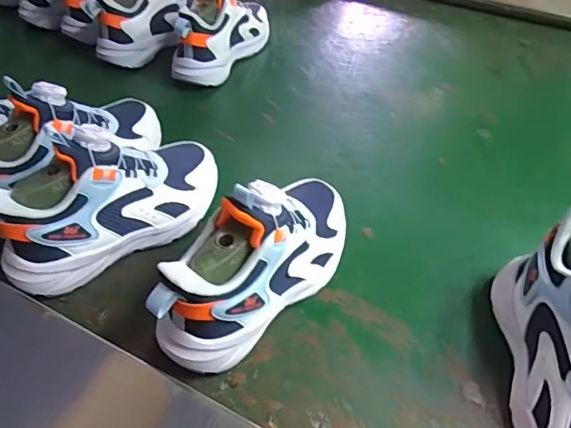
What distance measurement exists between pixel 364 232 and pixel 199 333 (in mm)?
209

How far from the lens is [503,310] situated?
407mm

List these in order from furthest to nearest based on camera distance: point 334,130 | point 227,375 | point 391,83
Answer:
point 391,83
point 334,130
point 227,375

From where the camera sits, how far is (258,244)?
33.4 cm

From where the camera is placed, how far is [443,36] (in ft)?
2.581

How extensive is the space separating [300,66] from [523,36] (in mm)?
371

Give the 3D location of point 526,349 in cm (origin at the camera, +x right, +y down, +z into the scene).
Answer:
(17.7, 9.9, 36.7)

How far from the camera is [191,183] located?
450mm

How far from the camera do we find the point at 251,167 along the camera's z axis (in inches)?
20.95

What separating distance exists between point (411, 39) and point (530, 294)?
0.524 metres

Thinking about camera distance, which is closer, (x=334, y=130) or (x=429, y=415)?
(x=429, y=415)

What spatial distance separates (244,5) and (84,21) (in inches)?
9.76

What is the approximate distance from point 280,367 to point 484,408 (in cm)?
15.2

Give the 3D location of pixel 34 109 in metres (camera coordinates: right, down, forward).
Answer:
(-0.222, -0.093, 0.416)

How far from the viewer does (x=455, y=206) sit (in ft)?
1.711

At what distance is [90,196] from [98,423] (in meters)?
1.240

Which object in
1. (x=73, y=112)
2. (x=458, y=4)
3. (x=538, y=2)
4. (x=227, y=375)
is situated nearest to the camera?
(x=227, y=375)

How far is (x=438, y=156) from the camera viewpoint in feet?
1.910

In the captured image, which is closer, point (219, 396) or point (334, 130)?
point (219, 396)

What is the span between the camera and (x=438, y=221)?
0.501 metres

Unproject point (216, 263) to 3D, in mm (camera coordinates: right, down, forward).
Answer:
(-46, 33, 321)

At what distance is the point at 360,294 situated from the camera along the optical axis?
431mm

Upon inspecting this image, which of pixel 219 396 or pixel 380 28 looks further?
pixel 380 28
